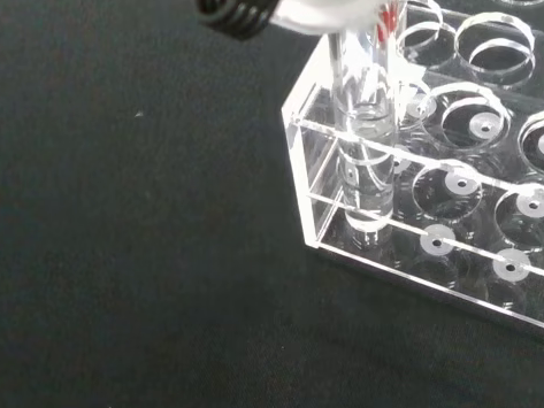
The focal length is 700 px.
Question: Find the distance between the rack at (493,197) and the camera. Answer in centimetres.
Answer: 23.7 centimetres

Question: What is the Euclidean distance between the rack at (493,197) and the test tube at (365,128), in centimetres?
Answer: 6.9 centimetres

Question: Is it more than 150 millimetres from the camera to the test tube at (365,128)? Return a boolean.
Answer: true

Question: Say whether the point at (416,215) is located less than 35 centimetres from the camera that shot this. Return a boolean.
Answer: true

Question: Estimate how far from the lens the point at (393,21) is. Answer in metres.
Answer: 0.164 metres

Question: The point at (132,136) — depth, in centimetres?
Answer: 27.2 centimetres

